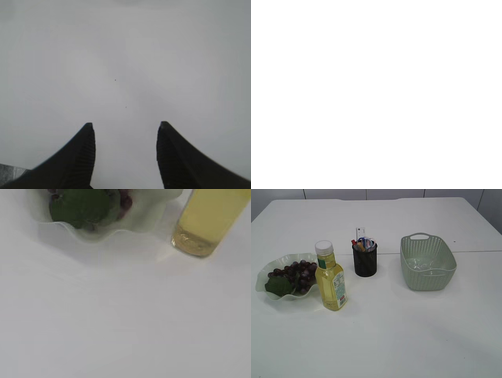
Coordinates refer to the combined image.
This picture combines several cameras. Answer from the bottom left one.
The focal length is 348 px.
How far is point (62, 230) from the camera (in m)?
0.469
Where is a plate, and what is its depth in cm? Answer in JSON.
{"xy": [157, 205], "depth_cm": 44.3}
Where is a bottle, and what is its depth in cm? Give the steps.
Location: (218, 205)
Opposite edges: (191, 191), (239, 215)
Size in the image = sqrt((239 - 191)^2 + (215 - 191)^2) = 54 px
True size ≈ 5.7 cm
Depth = focal length * true size / size in the image = 348 * 5.7 / 54 = 36.7 cm
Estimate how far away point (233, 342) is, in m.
0.427
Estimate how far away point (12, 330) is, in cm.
41.8
